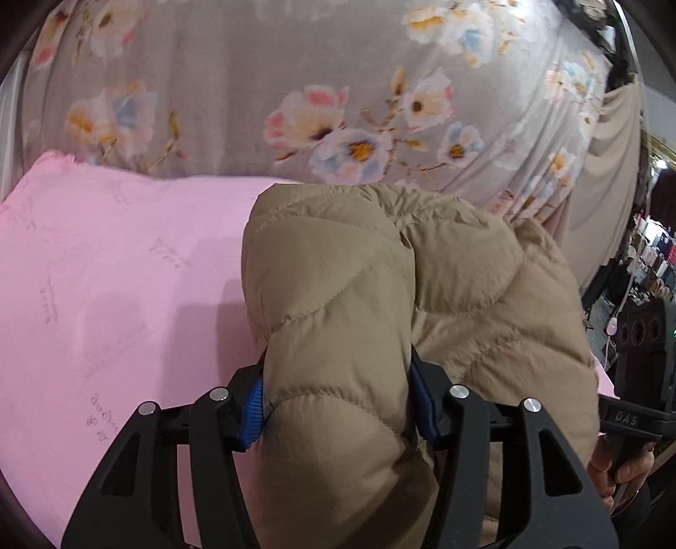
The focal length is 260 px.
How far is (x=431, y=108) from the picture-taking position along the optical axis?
1.821 ft

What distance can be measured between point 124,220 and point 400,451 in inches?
19.97

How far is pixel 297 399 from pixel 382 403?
1.11 inches

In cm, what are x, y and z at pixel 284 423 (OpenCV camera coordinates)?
(-1.8, 4.9, 7.5)

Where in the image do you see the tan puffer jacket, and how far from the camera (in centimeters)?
[380,270], 11.3 centimeters

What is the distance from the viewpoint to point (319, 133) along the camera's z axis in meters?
0.557

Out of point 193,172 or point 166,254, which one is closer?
point 166,254

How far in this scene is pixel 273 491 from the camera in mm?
64

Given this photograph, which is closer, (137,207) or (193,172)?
(137,207)

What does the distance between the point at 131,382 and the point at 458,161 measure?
909 millimetres

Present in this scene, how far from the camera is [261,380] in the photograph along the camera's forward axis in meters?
0.086

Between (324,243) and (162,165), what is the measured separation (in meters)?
0.601

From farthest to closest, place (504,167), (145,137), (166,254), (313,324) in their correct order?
(504,167) → (145,137) → (166,254) → (313,324)

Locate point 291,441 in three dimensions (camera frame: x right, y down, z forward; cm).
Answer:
(-1.5, 5.4, 7.0)

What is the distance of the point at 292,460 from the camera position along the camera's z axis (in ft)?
0.220

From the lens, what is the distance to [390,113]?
0.549m

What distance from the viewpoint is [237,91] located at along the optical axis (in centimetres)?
41.4

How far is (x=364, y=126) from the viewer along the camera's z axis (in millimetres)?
568

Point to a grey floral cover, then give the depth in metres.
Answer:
[253,85], 0.415 metres

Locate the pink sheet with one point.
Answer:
(105, 275)
